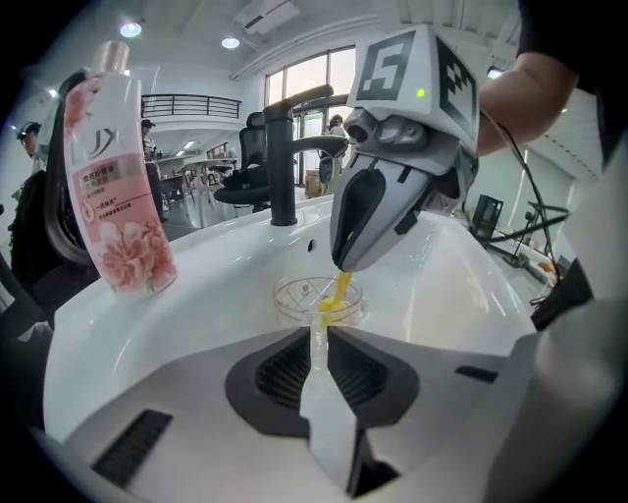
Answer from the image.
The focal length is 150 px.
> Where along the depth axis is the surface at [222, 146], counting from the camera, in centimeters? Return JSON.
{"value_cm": 392.6}
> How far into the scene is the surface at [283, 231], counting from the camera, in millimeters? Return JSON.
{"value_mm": 215}
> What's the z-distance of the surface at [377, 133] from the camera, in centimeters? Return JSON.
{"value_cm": 8.7}
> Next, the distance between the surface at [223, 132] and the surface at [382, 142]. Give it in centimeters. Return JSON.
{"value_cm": 614.0}
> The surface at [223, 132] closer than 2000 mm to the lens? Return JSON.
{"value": false}
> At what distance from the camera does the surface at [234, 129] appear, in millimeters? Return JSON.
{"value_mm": 3733}
